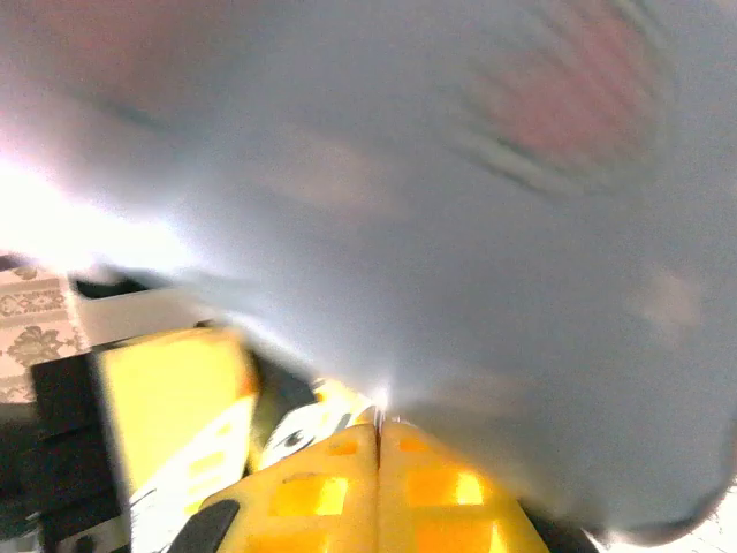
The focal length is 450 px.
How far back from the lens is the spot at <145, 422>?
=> ~3.8 inches
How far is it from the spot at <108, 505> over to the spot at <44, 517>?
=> ~0.6 inches
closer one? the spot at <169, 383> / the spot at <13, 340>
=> The spot at <169, 383>
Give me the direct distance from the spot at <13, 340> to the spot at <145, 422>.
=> ~30.0 inches
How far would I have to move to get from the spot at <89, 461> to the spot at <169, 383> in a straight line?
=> ~2.7 inches
